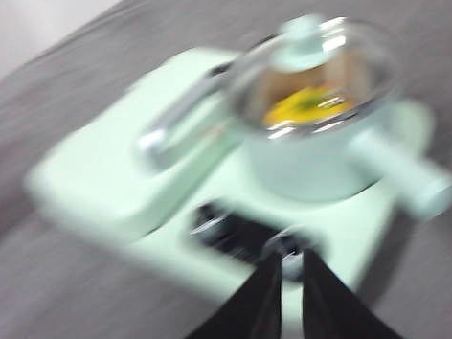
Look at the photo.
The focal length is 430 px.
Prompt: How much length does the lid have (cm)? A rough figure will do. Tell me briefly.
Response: 15cm or so.

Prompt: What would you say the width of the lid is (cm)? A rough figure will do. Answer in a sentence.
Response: My estimate is 9cm.

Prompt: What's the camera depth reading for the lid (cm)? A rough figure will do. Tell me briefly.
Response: Roughly 37cm.

